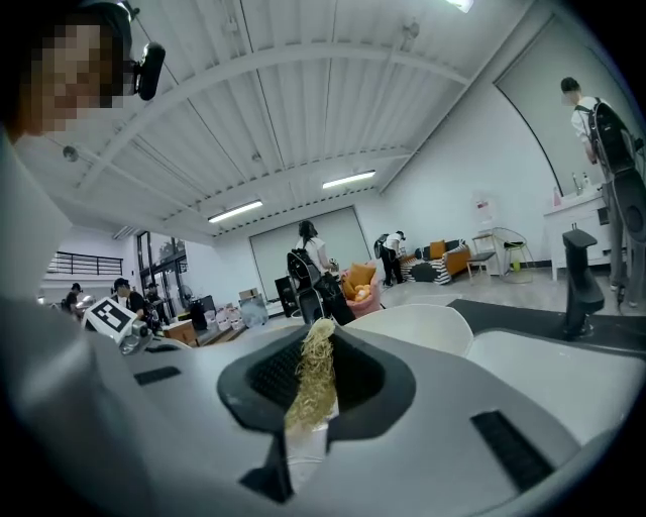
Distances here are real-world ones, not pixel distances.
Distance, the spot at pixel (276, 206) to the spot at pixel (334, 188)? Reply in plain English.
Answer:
About 169 cm, straight-line.
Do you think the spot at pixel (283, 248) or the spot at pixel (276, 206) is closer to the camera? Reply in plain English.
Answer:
The spot at pixel (276, 206) is nearer.
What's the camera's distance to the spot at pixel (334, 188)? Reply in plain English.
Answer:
Estimated at 404 cm.
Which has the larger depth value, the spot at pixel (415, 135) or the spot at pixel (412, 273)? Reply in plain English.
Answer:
That would be the spot at pixel (412, 273).
